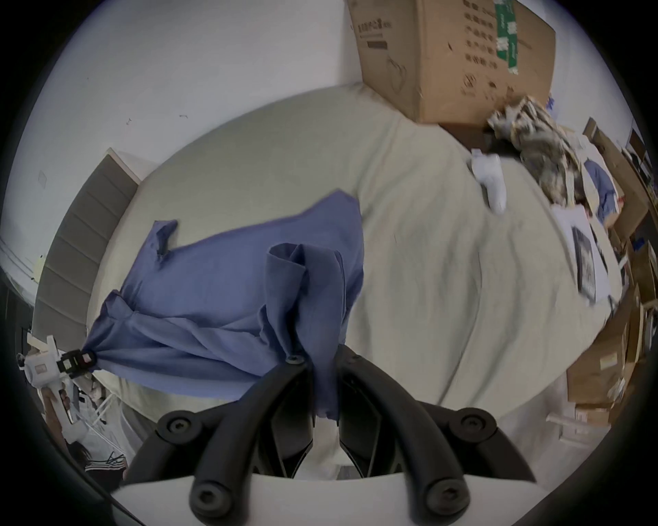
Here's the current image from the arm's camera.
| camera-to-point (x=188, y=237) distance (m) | 0.351 |
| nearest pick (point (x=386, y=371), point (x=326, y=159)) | point (x=386, y=371) |
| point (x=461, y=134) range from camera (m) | 0.344 |
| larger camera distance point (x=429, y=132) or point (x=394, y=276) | point (x=429, y=132) |
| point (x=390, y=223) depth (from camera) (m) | 0.263 |
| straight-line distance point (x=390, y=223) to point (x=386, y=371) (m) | 0.191 |
